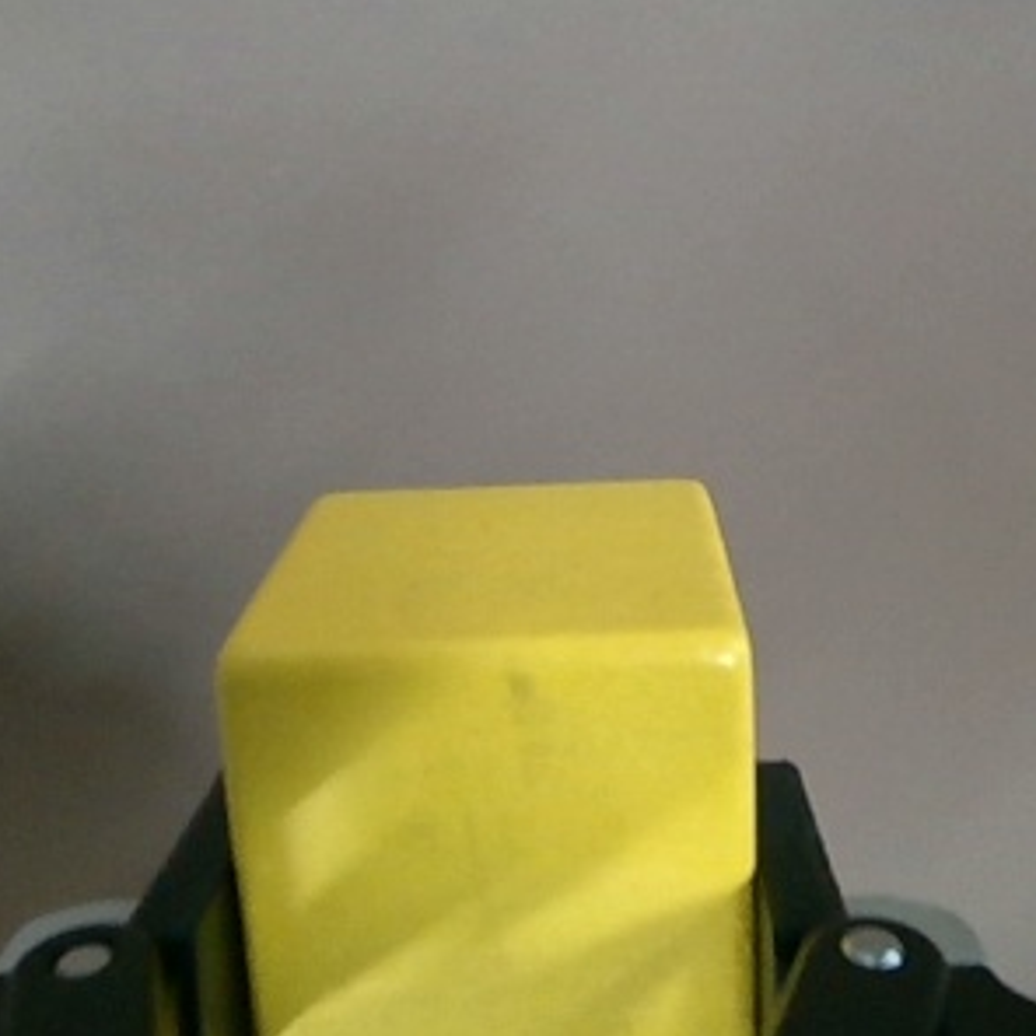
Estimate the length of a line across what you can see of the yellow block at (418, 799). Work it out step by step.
Real size ≈ 4.8 cm
Edges: (229, 807), (754, 786)
Apparent size = √((754 - 229)² + (807 - 786)²) = 525 px
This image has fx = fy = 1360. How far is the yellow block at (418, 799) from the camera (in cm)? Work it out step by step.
Distance from the camera = focal length × real size / apparent size = 1360 × 4.8 / 525 = 12.4 cm
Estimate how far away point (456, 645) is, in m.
0.12
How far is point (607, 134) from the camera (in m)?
0.42
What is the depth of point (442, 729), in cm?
12.1
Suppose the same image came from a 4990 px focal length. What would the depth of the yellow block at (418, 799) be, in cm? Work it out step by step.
Distance from the camera = focal length × real size / apparent size = 4990 × 4.8 / 525 = 45.6 cm
